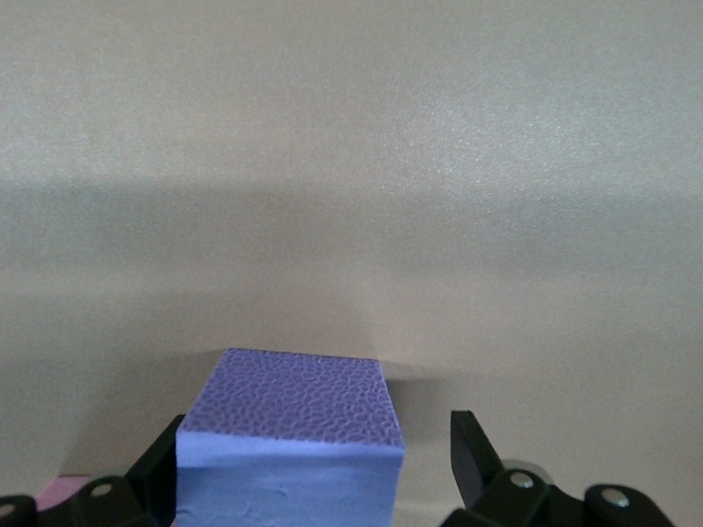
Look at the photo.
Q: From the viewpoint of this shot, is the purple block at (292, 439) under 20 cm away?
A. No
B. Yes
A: B. Yes
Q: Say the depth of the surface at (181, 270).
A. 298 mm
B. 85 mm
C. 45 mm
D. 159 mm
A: D. 159 mm
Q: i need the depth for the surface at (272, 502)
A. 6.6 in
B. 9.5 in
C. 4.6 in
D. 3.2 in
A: C. 4.6 in
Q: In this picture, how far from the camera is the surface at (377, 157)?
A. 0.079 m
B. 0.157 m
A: B. 0.157 m
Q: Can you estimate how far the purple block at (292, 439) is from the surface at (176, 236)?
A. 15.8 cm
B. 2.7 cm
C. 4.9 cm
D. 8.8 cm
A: D. 8.8 cm
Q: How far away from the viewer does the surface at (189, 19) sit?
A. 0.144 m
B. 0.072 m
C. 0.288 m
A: A. 0.144 m
